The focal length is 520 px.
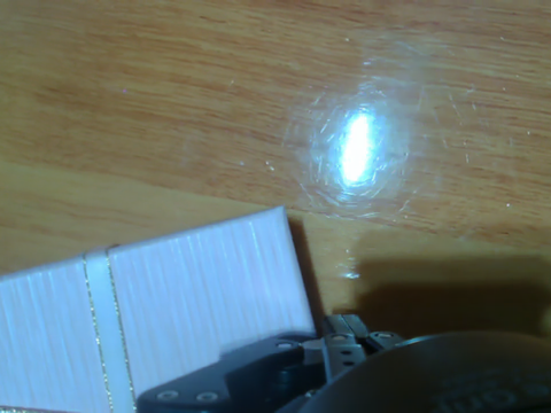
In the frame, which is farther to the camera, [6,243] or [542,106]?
[6,243]

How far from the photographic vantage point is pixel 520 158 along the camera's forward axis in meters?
0.254

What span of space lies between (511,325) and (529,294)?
1.7cm

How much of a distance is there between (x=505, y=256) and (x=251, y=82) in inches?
6.03

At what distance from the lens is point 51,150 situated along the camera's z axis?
292mm

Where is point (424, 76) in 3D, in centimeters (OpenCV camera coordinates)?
(7.3, -6.4, 26.0)

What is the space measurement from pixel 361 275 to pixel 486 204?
6.9 cm

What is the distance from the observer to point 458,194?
0.258 m

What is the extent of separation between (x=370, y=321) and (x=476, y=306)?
0.168ft

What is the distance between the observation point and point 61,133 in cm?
29.1

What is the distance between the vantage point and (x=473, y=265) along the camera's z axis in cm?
25.7

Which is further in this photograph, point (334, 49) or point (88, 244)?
point (88, 244)

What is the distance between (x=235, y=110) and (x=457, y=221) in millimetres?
126

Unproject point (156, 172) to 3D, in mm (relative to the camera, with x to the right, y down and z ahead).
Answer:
(-65, -19, 282)

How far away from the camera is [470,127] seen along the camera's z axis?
25.7 cm

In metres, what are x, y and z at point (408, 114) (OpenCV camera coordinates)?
(0.066, -0.046, 0.262)

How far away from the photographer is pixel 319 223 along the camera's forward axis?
0.881ft

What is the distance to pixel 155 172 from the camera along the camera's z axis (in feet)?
0.926

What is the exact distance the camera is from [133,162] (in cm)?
28.4

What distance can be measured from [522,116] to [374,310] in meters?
0.117

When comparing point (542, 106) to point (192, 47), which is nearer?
point (542, 106)
